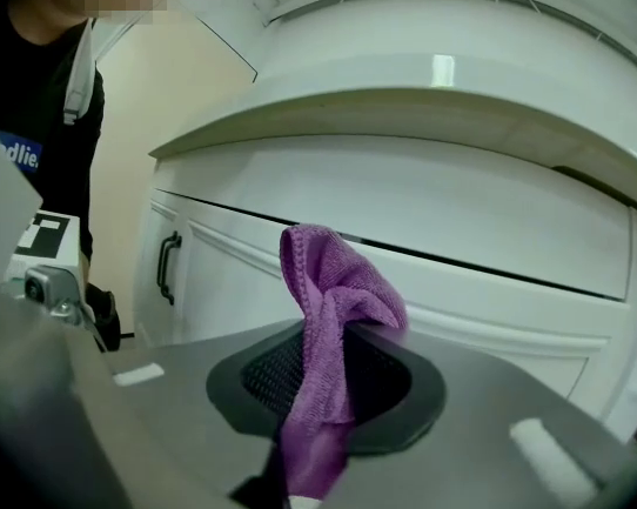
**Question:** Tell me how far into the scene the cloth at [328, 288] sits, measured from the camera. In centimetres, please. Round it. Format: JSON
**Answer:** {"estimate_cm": 10}

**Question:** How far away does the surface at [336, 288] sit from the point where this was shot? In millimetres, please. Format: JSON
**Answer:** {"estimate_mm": 102}

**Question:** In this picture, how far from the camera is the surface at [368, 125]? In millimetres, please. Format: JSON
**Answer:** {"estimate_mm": 120}

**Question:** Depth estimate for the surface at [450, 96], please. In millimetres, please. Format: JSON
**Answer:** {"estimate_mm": 65}

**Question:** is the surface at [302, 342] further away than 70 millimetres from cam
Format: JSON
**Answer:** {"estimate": true}

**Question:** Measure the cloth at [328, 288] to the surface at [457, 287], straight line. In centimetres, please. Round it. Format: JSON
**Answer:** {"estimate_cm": 8}

